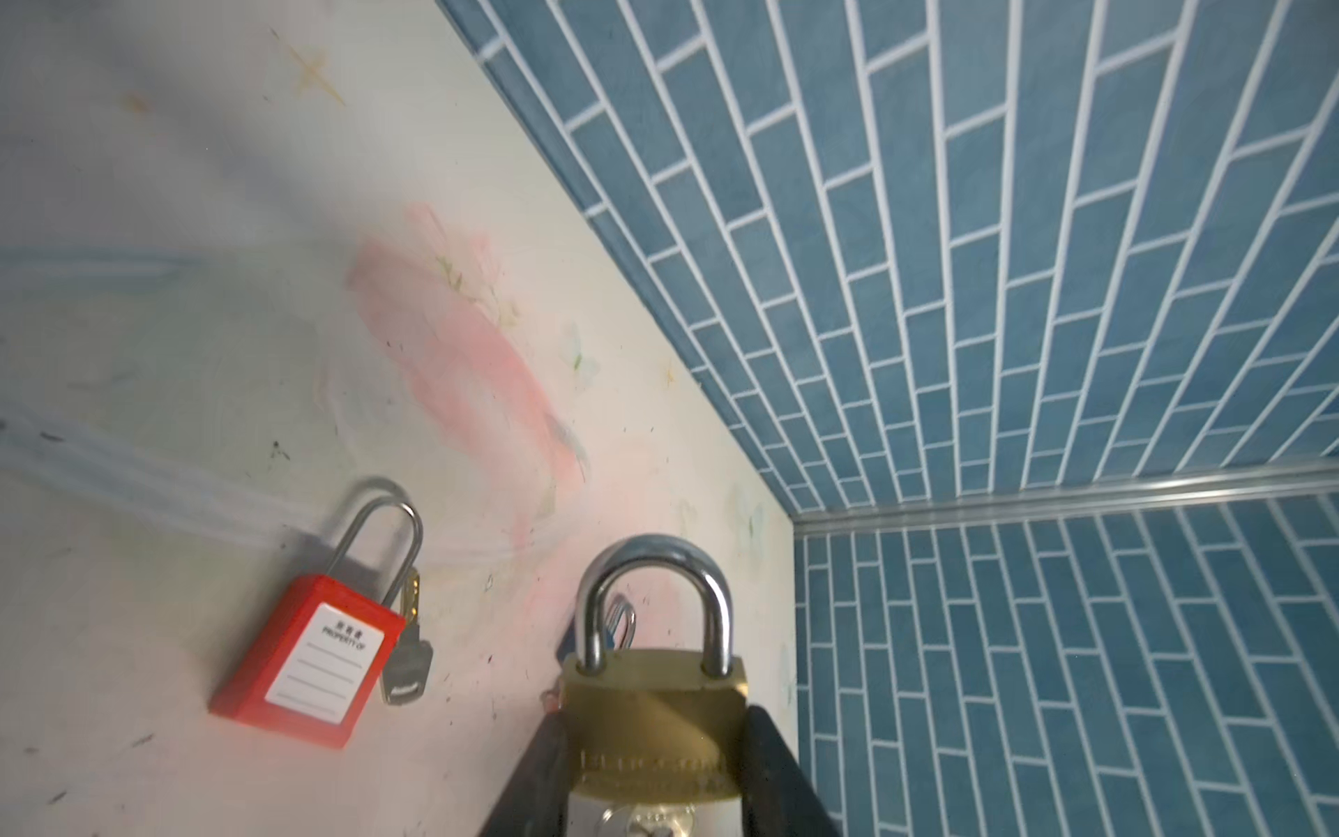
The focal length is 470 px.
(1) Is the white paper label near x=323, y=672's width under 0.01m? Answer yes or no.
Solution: no
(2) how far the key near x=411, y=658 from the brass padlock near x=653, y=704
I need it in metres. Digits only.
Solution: 0.169
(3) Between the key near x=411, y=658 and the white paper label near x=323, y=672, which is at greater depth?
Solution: key
